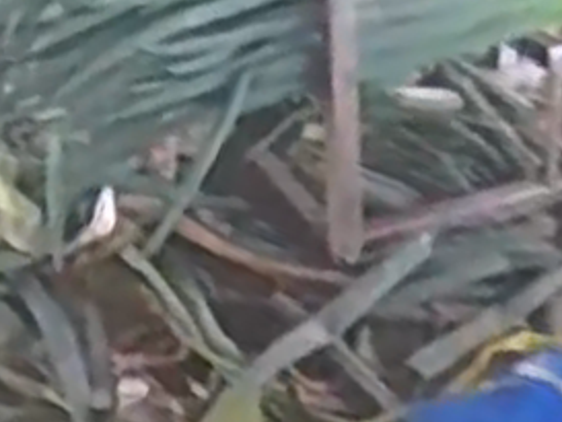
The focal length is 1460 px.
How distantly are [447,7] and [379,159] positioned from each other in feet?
0.781

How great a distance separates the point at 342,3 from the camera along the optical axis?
4.099 feet

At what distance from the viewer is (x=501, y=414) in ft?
3.796

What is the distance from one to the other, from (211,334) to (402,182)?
11.93 inches

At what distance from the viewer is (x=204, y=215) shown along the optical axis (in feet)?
4.744

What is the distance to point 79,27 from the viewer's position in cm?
122.2

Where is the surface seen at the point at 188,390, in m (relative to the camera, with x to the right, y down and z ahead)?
(-0.078, 0.149, 1.233)

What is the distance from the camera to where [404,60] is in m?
1.365

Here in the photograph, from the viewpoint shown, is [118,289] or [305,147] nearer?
[118,289]

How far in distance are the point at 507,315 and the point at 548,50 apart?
9.52 inches

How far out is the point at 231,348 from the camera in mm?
1251

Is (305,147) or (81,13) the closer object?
(81,13)

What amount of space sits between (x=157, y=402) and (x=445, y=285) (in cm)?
29.6

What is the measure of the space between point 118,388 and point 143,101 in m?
0.249

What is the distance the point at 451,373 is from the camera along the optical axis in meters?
1.227

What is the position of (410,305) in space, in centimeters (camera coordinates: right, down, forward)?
(11.3, 8.3, 130.5)

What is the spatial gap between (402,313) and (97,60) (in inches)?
13.63

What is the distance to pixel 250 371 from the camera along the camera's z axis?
120.4 centimetres

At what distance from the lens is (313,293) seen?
131.7cm

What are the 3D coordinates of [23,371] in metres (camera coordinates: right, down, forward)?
(-0.223, 0.139, 1.265)
